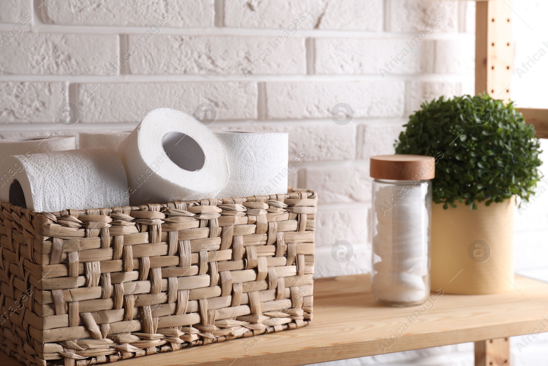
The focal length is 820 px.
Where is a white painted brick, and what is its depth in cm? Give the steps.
Position in the image: (164, 96)
Endpoints: (81, 101), (256, 98)
Size in pixels = sqrt((256 - 81)^2 + (101 - 98)^2) = 175 px
Physical size: about 20.6 cm
Depth = focal length * physical size / size in pixels = 820 * 20.6 / 175 = 96.5 cm
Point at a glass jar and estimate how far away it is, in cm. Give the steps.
Position in the image: (401, 228)
Endpoints: (399, 305), (402, 154)
Size in pixels = sqrt((402 - 399)^2 + (305 - 154)^2) = 151 px
Physical size: about 16.5 cm
Depth = focal length * physical size / size in pixels = 820 * 16.5 / 151 = 89.6 cm
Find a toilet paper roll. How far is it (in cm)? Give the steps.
Position in the image: (173, 160)
Endpoints: (118, 151), (228, 168)
Size in pixels = sqrt((228 - 118)^2 + (168 - 151)^2) = 111 px
Physical size: about 10.4 cm
Depth = focal length * physical size / size in pixels = 820 * 10.4 / 111 = 76.8 cm
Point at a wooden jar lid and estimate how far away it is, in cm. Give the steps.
Position in the image: (402, 167)
Endpoints: (369, 167), (434, 168)
Size in pixels = sqrt((434 - 369)^2 + (168 - 167)^2) = 65 px
Physical size: about 7.0 cm
Depth = focal length * physical size / size in pixels = 820 * 7.0 / 65 = 88.3 cm
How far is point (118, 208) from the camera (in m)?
0.739
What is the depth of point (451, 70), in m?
1.081
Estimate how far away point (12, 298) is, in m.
0.769
